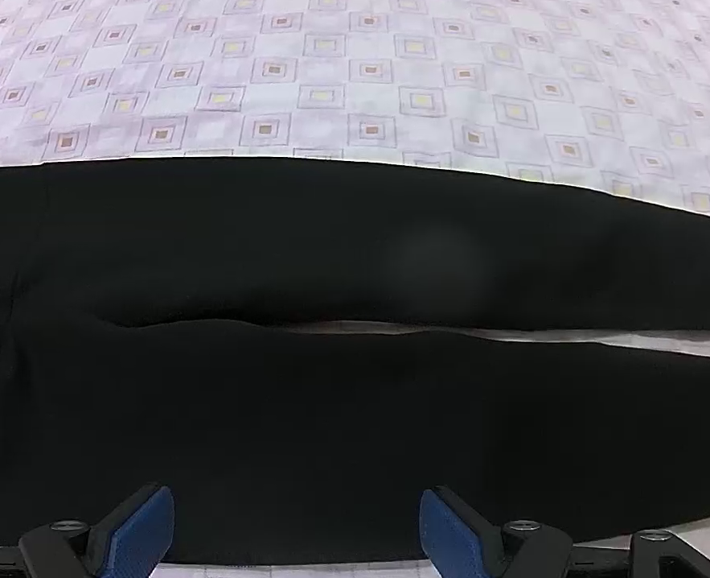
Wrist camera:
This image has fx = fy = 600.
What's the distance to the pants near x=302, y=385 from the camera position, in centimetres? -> 25.7 cm.
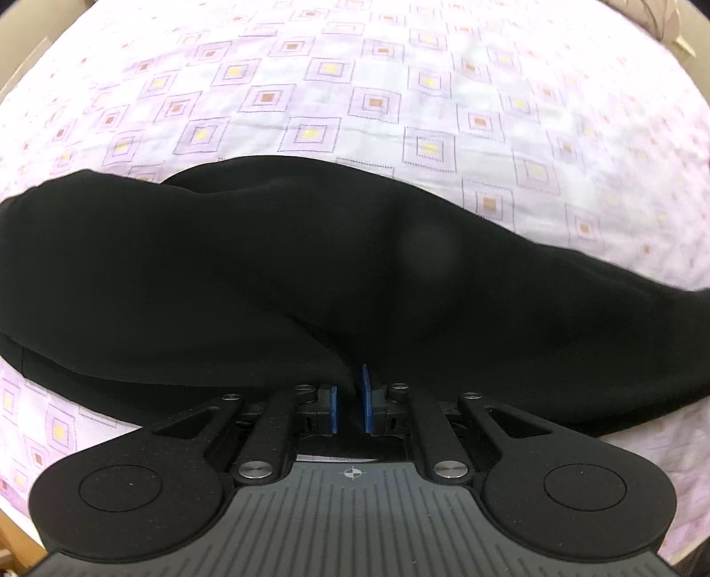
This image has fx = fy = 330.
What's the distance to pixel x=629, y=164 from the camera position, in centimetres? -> 20.7 cm.
